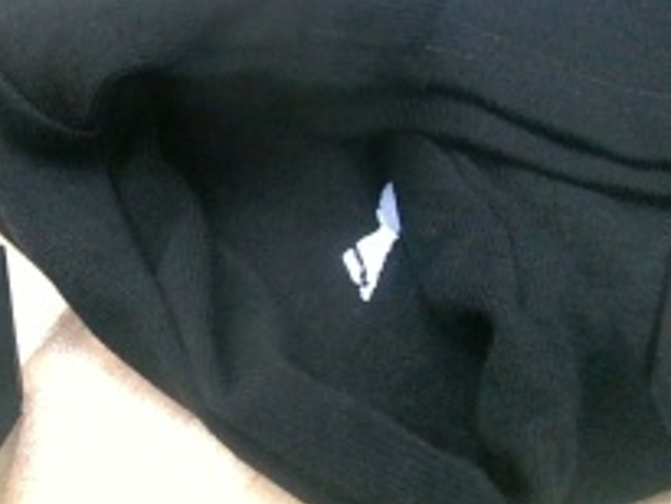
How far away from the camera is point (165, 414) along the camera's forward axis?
0.089 metres

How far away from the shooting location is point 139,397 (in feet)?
0.294

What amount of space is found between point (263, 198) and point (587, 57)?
0.061 m

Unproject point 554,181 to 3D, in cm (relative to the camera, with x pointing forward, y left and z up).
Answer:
(10.9, -3.2, 1.1)

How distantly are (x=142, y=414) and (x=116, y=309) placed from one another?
14mm

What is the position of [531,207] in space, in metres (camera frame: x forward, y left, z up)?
(0.107, -0.028, 0.007)

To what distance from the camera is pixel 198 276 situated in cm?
9.3

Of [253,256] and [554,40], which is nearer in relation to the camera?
[253,256]

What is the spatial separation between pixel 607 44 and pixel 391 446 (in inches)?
3.20

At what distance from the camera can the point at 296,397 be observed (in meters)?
0.086

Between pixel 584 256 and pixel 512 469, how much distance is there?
0.033 meters

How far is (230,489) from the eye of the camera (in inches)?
3.54

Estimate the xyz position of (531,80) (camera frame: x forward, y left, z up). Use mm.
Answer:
(117, -31, 28)

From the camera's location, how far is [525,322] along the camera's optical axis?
94mm

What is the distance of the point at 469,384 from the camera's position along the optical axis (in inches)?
3.64

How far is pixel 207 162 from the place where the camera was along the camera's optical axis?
0.107 metres

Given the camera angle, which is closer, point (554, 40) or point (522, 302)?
point (522, 302)

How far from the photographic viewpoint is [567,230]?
0.105 meters

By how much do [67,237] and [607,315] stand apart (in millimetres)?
72
